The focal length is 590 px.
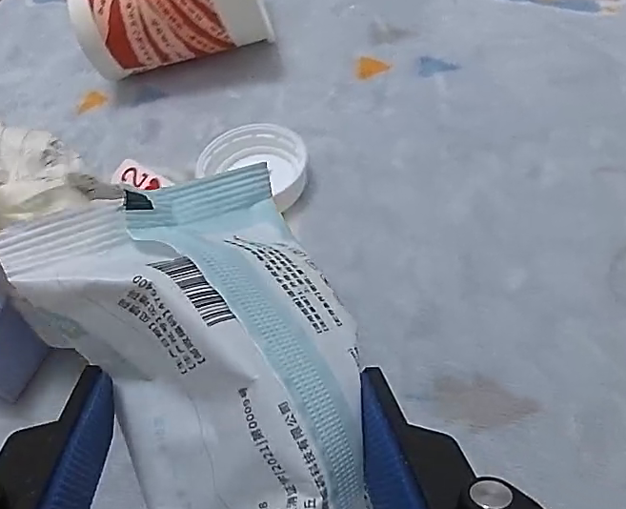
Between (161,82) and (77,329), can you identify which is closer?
(77,329)

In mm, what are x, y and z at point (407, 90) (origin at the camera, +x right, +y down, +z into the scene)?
(41, -68, 237)

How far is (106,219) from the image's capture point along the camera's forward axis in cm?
11.3

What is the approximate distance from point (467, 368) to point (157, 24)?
0.598ft

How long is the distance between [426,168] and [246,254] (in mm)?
111

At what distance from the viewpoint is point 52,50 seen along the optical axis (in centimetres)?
29.8

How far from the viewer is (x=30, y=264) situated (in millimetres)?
105

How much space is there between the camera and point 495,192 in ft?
0.661

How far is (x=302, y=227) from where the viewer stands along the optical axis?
20.3 centimetres

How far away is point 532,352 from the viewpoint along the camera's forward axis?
0.165 meters

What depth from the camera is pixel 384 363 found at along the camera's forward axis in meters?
0.170

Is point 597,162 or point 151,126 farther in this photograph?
point 151,126

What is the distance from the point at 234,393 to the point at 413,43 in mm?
204

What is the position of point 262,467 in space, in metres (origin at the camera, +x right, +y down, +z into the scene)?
(-0.009, 0.040, 0.104)

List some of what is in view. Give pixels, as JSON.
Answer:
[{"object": "crumpled paper ball", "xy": [2, 182]}, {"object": "white lid", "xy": [281, 156]}, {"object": "small card", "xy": [140, 176]}]

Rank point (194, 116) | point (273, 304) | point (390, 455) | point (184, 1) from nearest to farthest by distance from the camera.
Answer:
point (390, 455), point (273, 304), point (184, 1), point (194, 116)

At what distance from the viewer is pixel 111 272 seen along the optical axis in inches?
4.11

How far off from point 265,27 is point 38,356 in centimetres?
16.3
